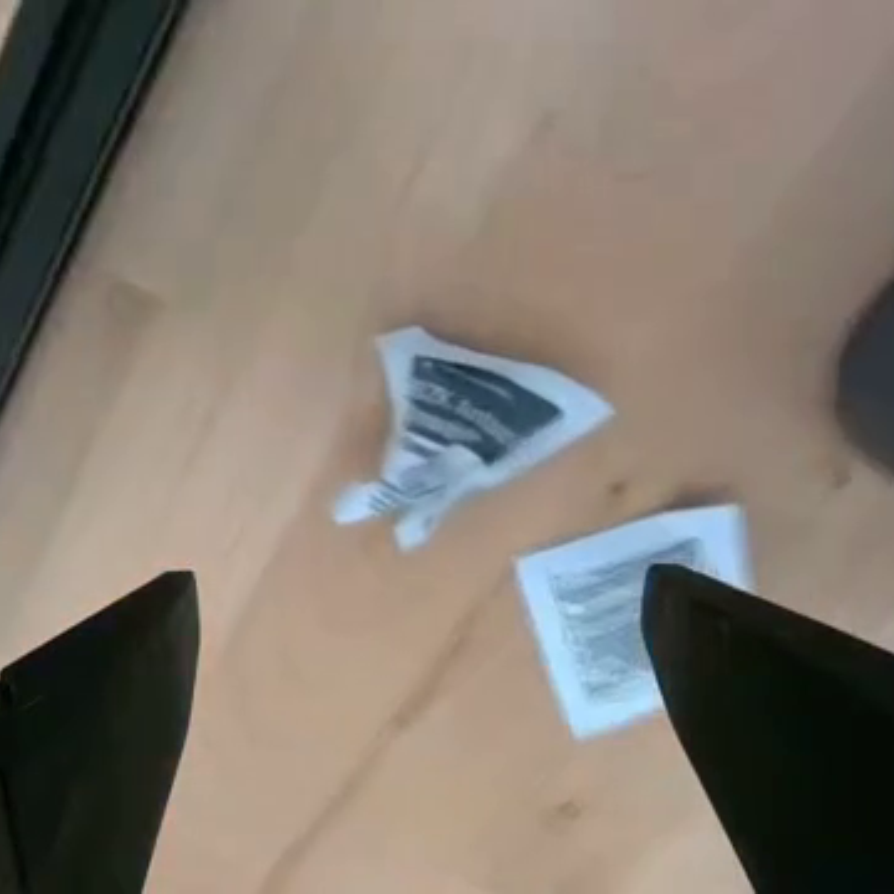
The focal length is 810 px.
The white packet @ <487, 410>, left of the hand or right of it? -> right
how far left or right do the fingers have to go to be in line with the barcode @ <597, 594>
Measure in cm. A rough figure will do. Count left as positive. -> -5
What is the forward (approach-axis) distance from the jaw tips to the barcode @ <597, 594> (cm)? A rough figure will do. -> 7
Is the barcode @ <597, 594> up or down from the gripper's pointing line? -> down
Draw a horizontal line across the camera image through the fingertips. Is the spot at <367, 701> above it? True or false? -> false
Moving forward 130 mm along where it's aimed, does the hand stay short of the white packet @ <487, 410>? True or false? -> false
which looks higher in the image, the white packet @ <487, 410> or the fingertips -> the white packet @ <487, 410>
